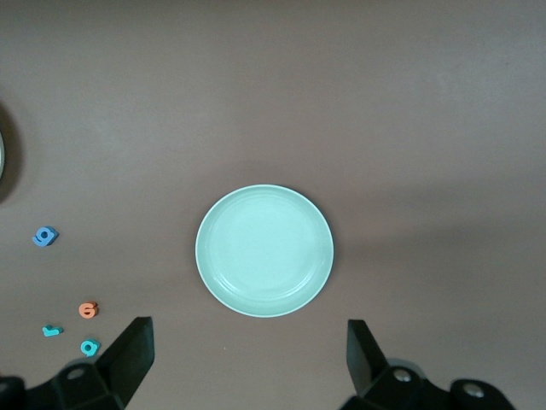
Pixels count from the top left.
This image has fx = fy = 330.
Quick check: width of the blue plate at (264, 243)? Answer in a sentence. The width of the blue plate at (264, 243) is 19.9cm.
